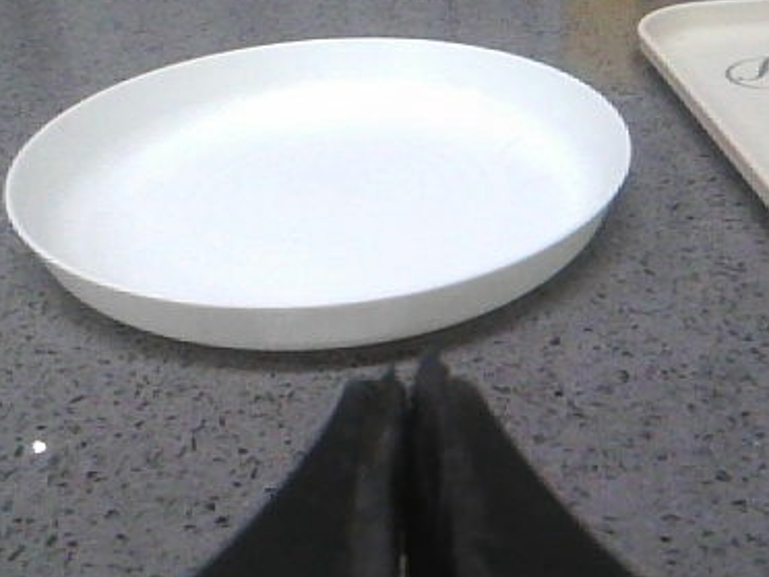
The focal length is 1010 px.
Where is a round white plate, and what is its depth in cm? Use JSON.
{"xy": [321, 176], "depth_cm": 33.8}
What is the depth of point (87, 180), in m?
0.33
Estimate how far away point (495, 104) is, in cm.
36.6
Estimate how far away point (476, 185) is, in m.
0.33
